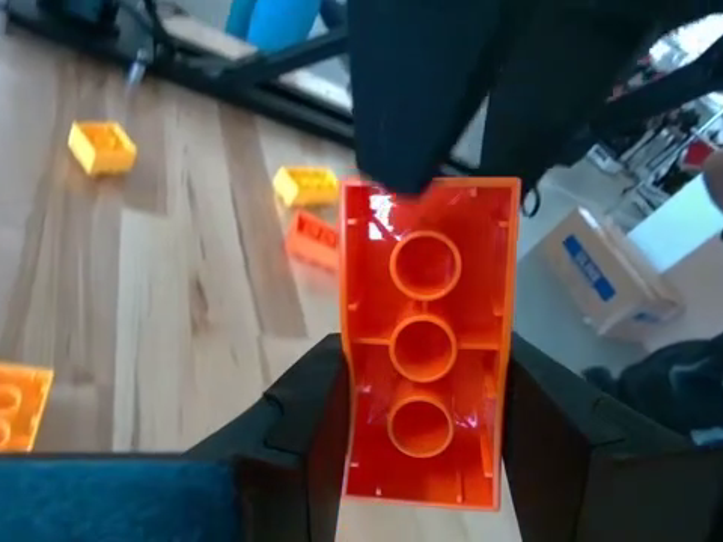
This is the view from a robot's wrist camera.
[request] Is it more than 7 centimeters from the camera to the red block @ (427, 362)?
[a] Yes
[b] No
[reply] [a] Yes
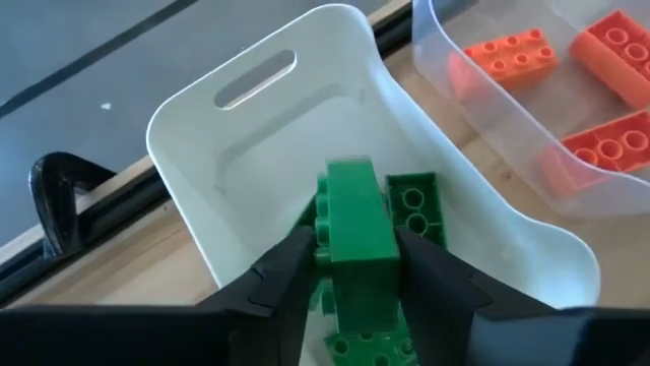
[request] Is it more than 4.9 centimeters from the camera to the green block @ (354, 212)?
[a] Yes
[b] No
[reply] [a] Yes
